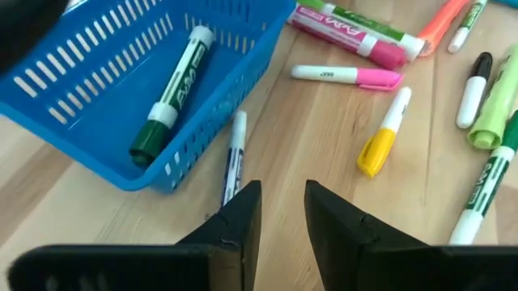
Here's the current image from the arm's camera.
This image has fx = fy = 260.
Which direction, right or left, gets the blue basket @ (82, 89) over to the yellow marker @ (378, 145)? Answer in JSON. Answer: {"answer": "right"}
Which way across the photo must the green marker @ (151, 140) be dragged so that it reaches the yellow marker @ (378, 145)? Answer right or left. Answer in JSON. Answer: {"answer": "right"}
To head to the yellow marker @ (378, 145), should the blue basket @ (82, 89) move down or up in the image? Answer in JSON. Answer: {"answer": "down"}
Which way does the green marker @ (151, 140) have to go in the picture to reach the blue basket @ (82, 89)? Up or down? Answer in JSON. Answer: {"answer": "up"}
